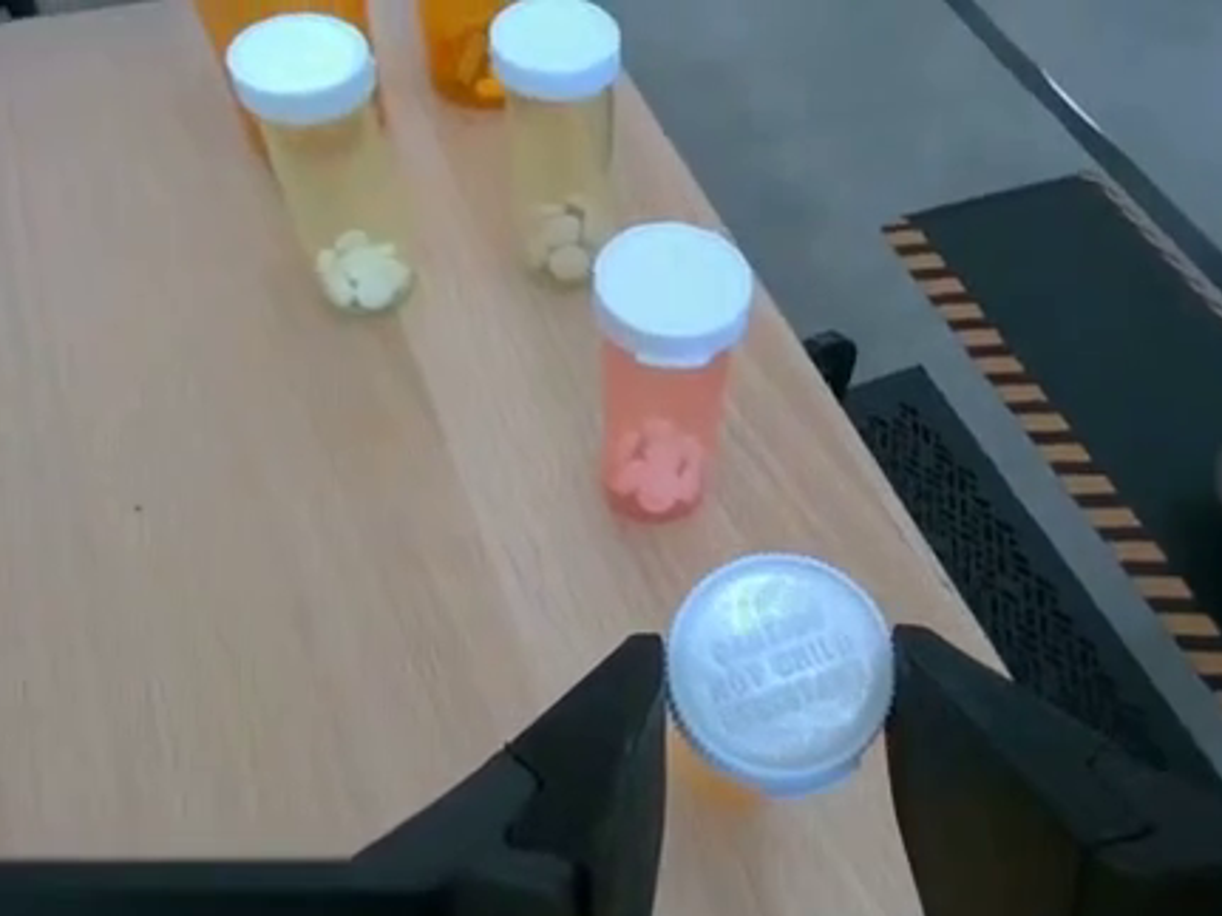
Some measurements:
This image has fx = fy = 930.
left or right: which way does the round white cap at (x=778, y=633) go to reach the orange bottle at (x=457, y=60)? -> left
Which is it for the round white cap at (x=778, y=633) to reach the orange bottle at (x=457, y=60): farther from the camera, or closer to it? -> farther
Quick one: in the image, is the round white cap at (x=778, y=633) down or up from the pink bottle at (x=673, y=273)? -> down
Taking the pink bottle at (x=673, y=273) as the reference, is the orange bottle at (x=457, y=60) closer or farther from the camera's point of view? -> farther
